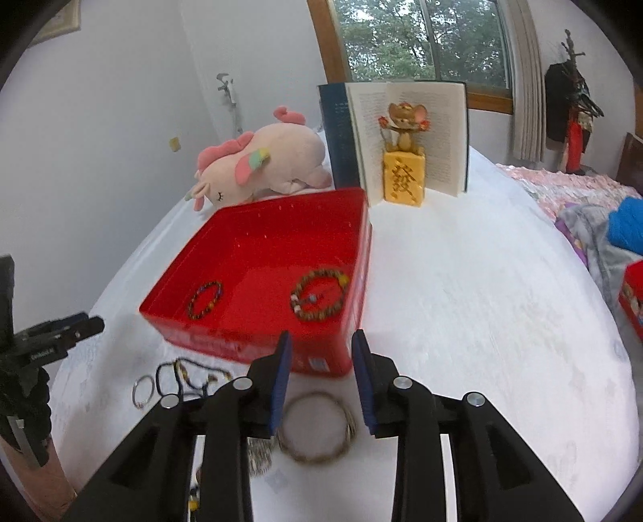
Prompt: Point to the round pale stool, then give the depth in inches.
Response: no round pale stool visible

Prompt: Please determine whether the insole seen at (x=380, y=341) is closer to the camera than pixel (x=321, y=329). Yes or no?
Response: insole not visible

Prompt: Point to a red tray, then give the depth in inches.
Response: (x=257, y=341), 7.3 inches

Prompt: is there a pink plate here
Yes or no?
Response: no

